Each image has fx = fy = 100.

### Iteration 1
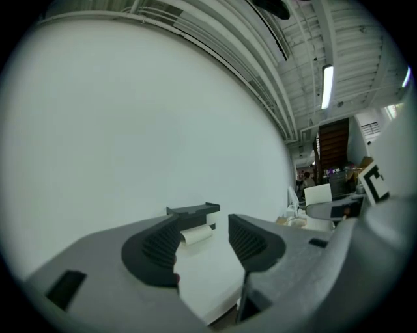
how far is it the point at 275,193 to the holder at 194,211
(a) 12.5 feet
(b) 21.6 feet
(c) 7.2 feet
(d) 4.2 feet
(d) 4.2 feet
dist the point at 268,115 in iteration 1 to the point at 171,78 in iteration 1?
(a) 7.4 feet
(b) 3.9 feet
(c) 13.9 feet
(a) 7.4 feet

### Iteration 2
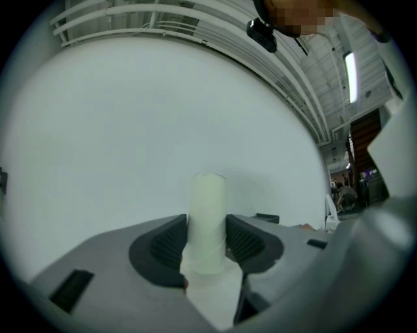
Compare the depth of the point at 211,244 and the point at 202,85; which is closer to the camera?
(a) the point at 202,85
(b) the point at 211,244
(b) the point at 211,244
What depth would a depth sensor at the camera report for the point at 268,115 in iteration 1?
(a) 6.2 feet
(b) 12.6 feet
(a) 6.2 feet
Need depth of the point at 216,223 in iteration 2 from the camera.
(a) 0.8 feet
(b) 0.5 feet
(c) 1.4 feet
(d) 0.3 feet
(d) 0.3 feet
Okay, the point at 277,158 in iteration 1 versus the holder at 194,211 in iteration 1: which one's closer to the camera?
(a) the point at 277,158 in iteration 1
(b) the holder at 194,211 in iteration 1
(b) the holder at 194,211 in iteration 1
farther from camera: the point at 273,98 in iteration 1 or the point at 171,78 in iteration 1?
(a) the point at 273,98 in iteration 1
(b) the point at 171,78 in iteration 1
(a) the point at 273,98 in iteration 1
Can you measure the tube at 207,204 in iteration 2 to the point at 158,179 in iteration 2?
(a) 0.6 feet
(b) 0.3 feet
(a) 0.6 feet
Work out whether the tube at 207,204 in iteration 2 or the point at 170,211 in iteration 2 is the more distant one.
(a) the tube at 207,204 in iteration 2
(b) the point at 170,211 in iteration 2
(b) the point at 170,211 in iteration 2
